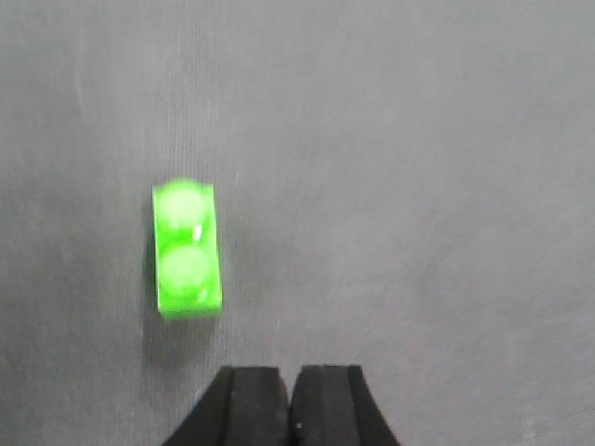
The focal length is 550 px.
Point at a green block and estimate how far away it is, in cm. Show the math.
Location: (188, 290)
Opposite edges: (155, 250), (217, 245)
Size in the image = √((217 - 155)² + (250 - 245)²) = 62 px
Actual size ≈ 3.2 cm
Distance = focal length × actual size / size in the image = 550 × 3.2 / 62 = 28.4 cm
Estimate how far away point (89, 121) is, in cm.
33.2
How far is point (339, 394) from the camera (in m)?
0.102
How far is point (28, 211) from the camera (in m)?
0.315
